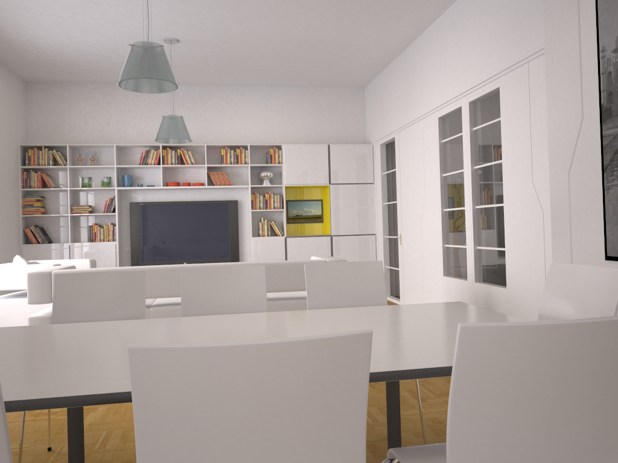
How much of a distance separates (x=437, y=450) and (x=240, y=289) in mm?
1687

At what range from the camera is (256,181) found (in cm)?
868

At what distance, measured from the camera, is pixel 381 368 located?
1543 mm

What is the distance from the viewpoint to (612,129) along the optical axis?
129 inches

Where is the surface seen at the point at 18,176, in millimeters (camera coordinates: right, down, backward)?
(-4210, -638, -7752)

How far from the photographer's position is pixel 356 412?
112cm

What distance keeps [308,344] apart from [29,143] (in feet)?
27.7

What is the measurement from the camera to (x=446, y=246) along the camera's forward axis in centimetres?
619

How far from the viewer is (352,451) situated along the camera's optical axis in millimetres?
1134

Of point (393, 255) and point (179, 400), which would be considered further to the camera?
point (393, 255)

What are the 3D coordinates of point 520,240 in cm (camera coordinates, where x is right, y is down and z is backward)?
(182, 17, -460)

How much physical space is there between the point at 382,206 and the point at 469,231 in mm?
2881

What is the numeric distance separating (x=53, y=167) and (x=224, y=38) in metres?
3.36

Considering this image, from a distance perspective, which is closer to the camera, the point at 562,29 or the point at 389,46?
the point at 562,29

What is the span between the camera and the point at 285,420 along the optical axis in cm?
107

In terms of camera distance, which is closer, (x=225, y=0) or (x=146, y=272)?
(x=146, y=272)

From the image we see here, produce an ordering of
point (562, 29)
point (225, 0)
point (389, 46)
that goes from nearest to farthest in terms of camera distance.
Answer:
point (562, 29) < point (225, 0) < point (389, 46)

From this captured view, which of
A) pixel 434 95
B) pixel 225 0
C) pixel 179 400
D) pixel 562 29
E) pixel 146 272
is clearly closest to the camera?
pixel 179 400

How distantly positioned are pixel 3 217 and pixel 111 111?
7.54ft

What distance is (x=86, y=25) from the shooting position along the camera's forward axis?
19.8 ft

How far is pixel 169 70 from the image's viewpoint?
3998 mm

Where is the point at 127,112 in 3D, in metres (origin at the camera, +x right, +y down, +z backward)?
(-2.87, -1.70, -8.43)

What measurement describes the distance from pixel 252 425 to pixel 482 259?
4.68 meters
